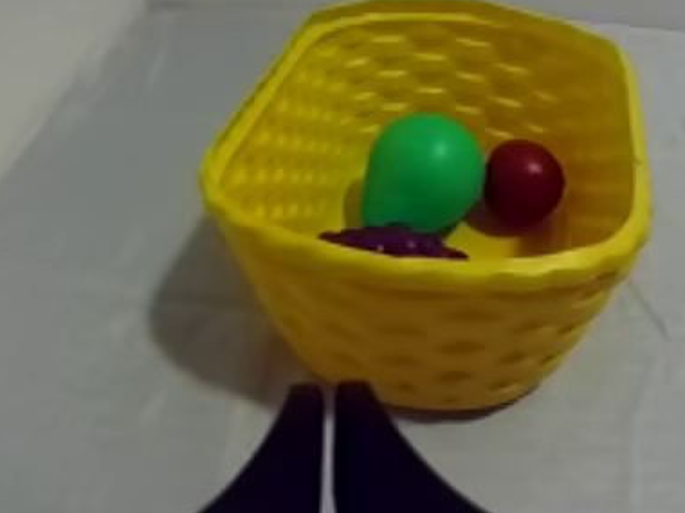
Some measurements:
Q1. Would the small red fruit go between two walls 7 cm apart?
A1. yep

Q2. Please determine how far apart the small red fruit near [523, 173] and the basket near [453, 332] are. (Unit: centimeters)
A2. approximately 16.4 cm

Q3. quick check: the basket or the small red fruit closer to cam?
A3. the basket

